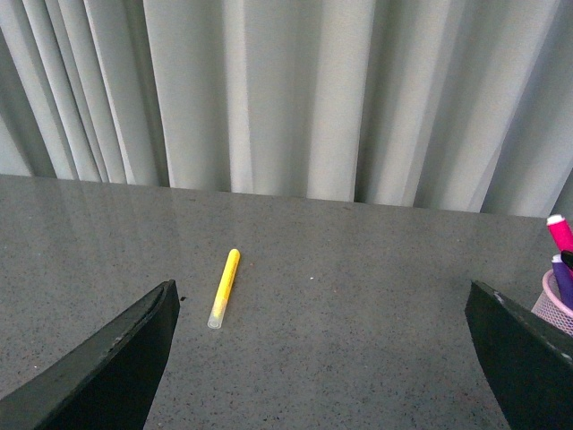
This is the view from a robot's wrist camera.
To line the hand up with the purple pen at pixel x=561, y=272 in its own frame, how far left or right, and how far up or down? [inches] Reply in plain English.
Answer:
To line the gripper up with the purple pen at pixel x=561, y=272 in its own frame, it should move 10.0 in right and 5.6 in down.
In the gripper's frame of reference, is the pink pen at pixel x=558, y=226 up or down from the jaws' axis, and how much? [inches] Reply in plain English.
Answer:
The up/down move of the end effector in its own frame that lines it up with the pink pen at pixel x=558, y=226 is 4.1 in down.
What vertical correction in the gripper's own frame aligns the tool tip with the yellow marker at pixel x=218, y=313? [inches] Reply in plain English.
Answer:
The TCP, moving up or down in gripper coordinates to center on the yellow marker at pixel x=218, y=313, needs to go 9.0 in down.
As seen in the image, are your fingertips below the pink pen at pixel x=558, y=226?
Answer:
Yes.
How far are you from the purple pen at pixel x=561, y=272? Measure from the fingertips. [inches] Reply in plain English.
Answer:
The distance from the fingertips to the purple pen at pixel x=561, y=272 is 13.7 in.
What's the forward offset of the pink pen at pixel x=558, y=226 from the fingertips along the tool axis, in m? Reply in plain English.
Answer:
In the gripper's forward direction, the gap from the tips to the pink pen at pixel x=558, y=226 measures 0.211 m.
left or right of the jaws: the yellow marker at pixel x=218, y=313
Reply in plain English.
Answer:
Aligning the TCP with the yellow marker at pixel x=218, y=313 requires a shift to the left.
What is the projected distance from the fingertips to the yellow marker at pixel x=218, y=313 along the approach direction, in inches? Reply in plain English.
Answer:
The fingertips would come level with the yellow marker at pixel x=218, y=313 after a forward move of 8.9 in.
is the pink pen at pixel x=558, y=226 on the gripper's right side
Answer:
Yes
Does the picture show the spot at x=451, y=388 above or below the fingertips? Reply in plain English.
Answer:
The spot at x=451, y=388 appears below the fingertips in the picture.
